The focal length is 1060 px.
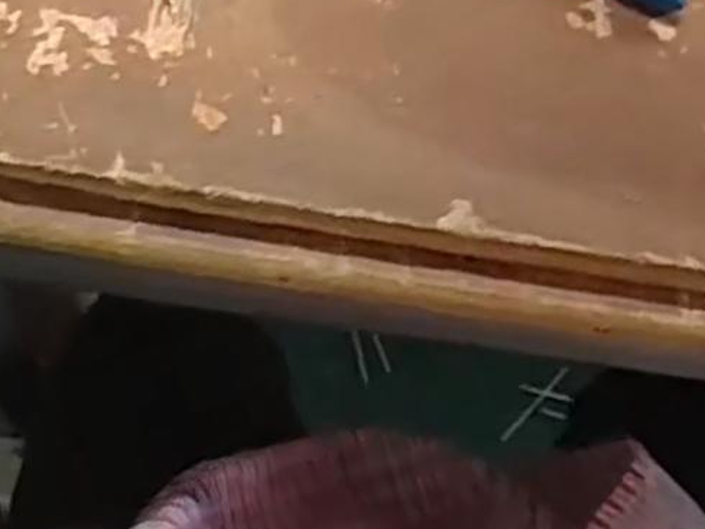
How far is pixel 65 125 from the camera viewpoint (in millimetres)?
336

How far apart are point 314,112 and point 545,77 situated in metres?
0.08

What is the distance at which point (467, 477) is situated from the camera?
517 millimetres

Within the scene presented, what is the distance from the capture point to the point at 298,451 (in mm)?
498

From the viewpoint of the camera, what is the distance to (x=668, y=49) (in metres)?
0.37

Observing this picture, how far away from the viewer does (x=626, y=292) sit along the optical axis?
13.55 inches

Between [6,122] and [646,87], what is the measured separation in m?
0.21

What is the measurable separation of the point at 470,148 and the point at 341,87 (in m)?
0.05

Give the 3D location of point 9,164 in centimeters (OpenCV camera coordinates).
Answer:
(-10.9, -3.2, 32.8)

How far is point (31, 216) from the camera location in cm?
33.5

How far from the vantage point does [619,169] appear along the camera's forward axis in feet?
1.15

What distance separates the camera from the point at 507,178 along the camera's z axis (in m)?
0.34

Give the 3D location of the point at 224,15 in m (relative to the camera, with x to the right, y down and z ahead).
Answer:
(-0.044, -0.085, 0.363)

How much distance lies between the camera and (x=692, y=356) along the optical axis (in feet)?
1.16

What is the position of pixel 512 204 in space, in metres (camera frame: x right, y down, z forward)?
(0.050, -0.019, 0.337)

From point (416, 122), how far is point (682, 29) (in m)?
0.10

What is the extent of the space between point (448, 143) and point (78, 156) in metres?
0.12

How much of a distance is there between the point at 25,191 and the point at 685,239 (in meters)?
0.21
